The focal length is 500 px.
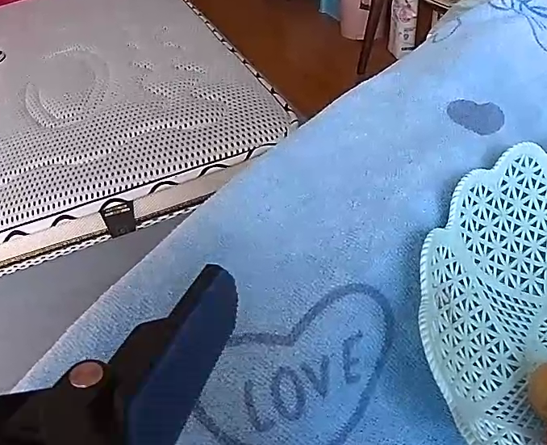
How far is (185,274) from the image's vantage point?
191 mm

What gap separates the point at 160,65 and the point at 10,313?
0.763 m

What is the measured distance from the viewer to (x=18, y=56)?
141.8 centimetres

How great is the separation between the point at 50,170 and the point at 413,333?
0.938 metres

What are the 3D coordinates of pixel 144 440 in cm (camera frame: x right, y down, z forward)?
(-2.5, 3.9, 8.1)

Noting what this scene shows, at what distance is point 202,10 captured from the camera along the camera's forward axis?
2.696 metres

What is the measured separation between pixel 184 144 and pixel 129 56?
53.1cm

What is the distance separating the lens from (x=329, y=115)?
27.2cm

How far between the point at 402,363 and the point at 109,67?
1.315 metres

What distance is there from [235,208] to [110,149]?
85.4 centimetres

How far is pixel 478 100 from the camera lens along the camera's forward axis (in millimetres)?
255

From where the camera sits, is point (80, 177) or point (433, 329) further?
point (80, 177)

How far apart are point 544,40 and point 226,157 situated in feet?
2.393

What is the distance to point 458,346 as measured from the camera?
177mm

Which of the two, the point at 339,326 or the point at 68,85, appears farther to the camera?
the point at 68,85

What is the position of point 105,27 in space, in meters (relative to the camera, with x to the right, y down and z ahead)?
(-0.611, -0.619, 1.550)

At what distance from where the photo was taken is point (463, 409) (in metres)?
0.144

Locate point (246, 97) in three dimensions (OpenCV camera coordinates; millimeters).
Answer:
(-69, -287, 1142)

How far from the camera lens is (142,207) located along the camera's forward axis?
900 millimetres

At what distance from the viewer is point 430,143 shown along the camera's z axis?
0.768 ft

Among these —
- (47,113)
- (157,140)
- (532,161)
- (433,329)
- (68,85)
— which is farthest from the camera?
(68,85)

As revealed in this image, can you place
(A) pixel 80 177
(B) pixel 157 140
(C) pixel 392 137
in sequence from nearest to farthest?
(C) pixel 392 137 → (A) pixel 80 177 → (B) pixel 157 140

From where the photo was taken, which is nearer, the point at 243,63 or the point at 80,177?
the point at 80,177
